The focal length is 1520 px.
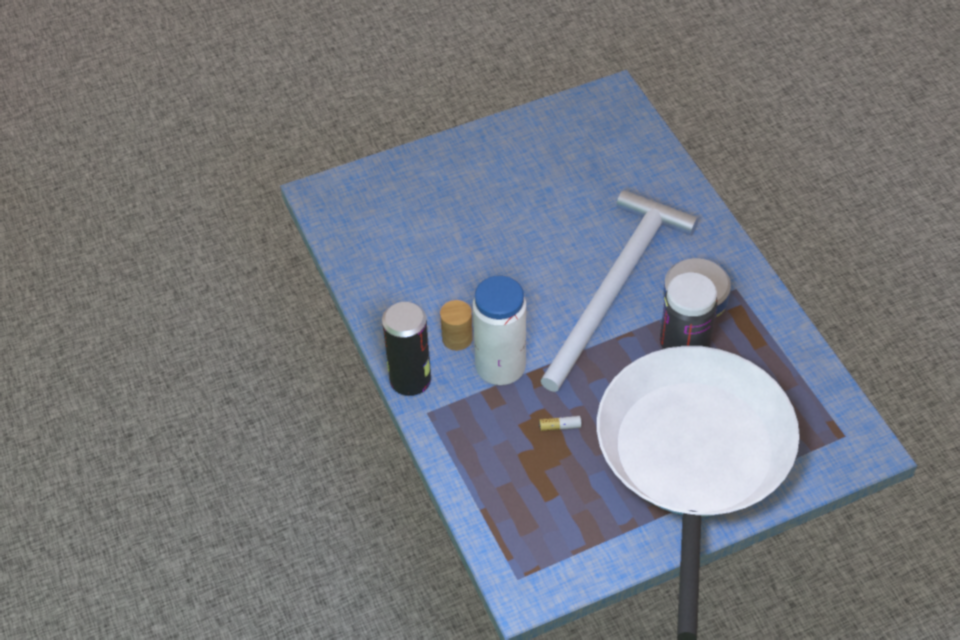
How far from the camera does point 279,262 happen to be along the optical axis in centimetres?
301.8

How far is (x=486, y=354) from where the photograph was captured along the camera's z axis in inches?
73.26

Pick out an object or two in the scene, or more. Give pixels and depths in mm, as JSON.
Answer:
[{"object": "hammer", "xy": [616, 277], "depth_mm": 1980}, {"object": "battery", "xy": [560, 423], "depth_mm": 1858}]

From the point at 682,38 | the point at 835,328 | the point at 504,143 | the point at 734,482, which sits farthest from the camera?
the point at 682,38

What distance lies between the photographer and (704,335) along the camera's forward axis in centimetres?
188.6

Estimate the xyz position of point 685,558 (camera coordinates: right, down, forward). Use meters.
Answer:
(0.230, 0.266, 1.695)

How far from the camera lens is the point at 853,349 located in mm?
2858

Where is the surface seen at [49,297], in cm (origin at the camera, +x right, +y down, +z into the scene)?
(-84.5, -4.4, 297.7)

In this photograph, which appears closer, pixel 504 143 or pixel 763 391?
pixel 763 391

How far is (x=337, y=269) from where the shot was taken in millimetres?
2032

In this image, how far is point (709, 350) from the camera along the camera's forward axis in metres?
1.882

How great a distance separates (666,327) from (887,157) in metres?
1.445

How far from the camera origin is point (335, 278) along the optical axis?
2023 millimetres

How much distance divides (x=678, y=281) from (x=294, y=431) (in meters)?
1.107

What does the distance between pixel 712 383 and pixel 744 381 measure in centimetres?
4.2

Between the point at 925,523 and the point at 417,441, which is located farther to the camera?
the point at 925,523

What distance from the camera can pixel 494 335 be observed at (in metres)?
1.823

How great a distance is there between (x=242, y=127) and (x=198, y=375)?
649 millimetres
